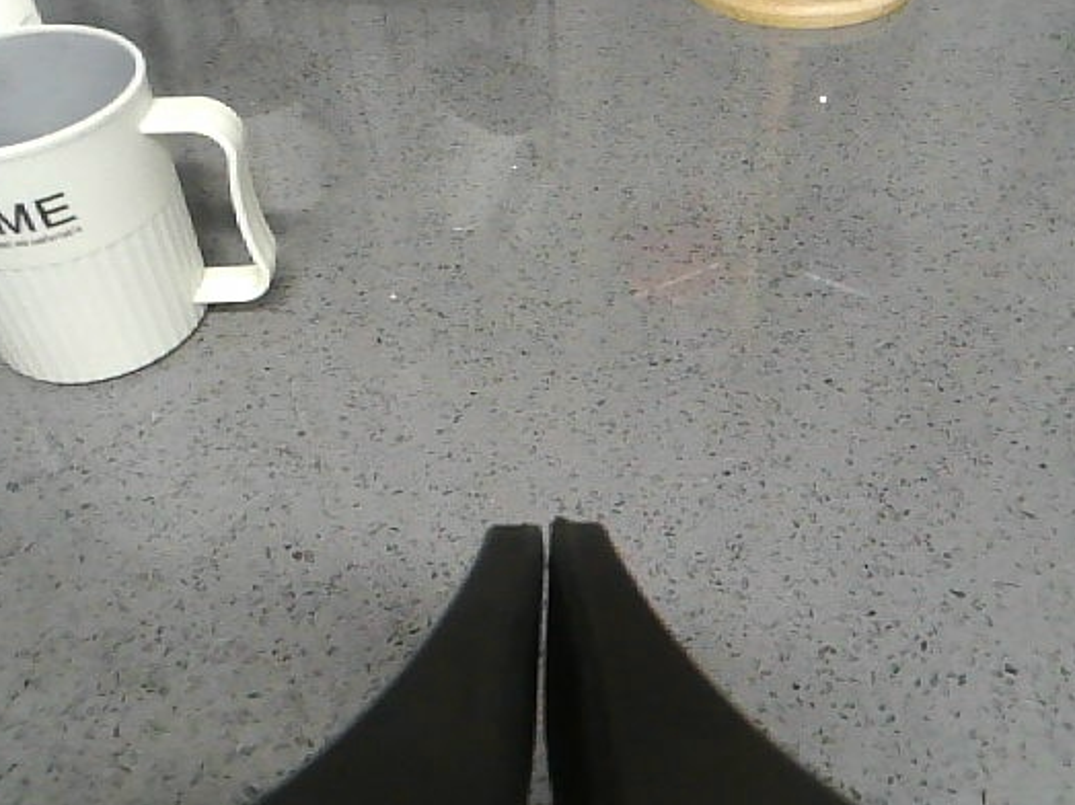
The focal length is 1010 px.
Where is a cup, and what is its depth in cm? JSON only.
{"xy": [35, 177], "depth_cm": 29.7}
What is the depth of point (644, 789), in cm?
6.5
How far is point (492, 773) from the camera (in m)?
0.067
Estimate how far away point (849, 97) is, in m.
0.485
